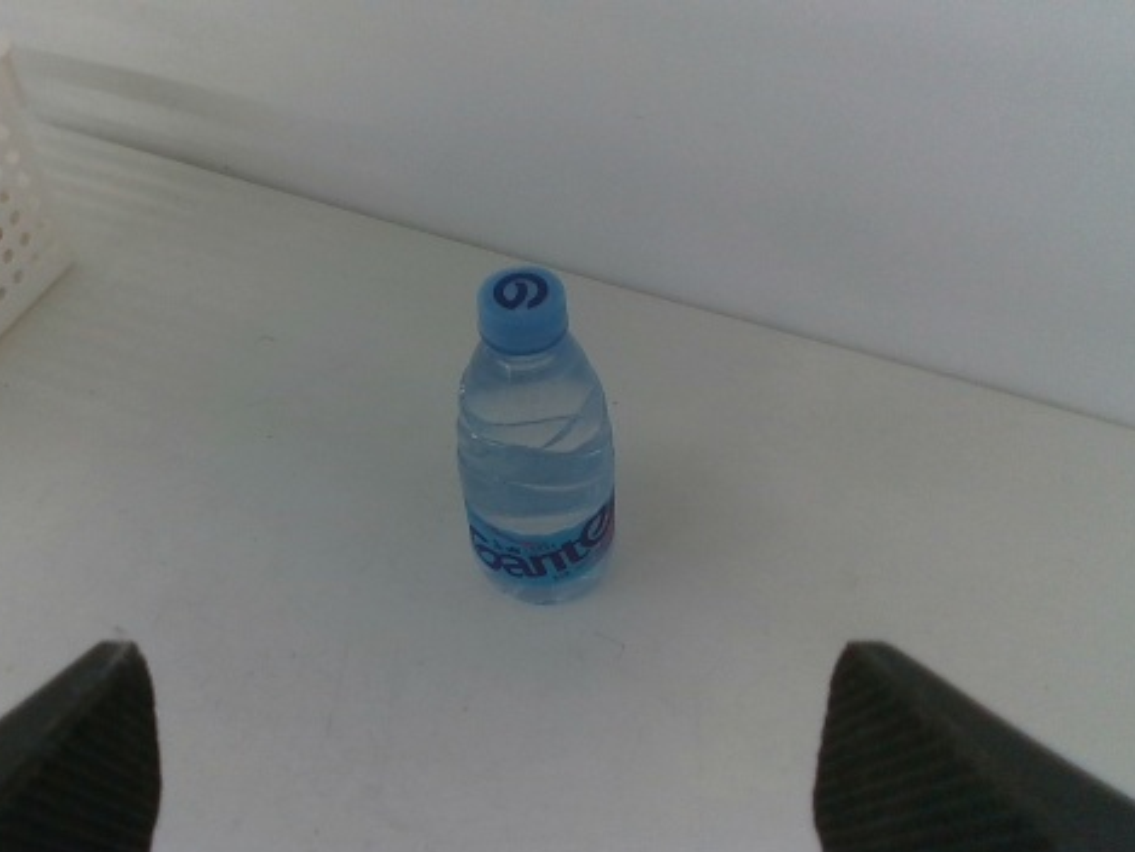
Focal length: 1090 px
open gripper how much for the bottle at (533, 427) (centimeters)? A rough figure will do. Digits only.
6
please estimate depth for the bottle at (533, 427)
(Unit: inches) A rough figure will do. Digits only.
16
